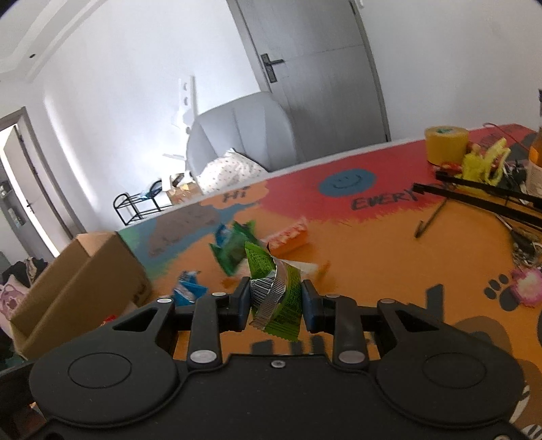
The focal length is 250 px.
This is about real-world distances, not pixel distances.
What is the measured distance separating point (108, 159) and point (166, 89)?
968 mm

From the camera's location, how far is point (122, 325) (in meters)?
0.070

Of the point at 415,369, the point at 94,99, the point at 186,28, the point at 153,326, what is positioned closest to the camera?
the point at 415,369

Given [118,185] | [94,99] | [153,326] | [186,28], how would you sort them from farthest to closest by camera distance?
[118,185] > [94,99] > [186,28] > [153,326]

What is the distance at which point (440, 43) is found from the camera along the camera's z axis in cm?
64.9

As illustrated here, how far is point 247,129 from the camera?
102.6 centimetres

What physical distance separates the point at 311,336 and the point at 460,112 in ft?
3.481

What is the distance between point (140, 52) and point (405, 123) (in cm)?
212.3

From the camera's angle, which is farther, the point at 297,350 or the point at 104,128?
the point at 104,128

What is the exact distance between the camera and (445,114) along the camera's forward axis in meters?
0.885

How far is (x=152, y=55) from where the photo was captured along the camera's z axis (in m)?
1.527

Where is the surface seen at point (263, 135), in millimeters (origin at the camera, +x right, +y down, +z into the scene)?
(-62, -369, 1010)

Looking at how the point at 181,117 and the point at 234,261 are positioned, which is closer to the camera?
the point at 234,261

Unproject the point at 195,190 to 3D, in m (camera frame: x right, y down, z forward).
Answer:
(-0.624, -0.255, 1.835)

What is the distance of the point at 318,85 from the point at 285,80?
25.0 centimetres

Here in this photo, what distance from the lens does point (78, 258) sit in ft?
1.075

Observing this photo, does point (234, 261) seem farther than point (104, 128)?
No

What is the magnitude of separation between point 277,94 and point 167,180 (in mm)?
1065

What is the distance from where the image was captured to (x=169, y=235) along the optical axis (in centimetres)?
45.4

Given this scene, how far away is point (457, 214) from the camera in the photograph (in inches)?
9.77

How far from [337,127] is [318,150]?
0.242 m

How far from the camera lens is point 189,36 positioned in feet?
4.774

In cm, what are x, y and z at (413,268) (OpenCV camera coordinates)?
(12.9, 4.3, 21.6)
